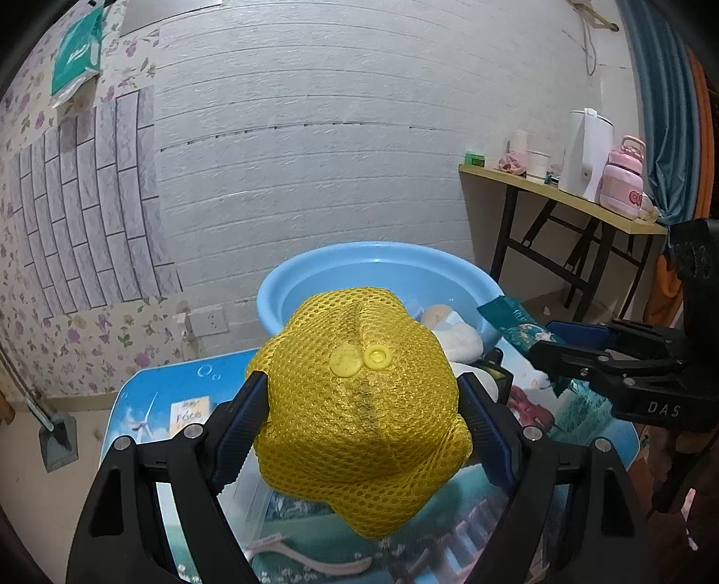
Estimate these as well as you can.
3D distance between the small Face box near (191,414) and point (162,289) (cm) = 61.6
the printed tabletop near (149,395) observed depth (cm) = 24.9
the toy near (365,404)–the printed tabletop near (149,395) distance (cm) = 31.6
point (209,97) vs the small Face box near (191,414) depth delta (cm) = 24.1
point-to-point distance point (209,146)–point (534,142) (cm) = 115.8
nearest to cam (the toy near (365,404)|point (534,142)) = toy near (365,404)
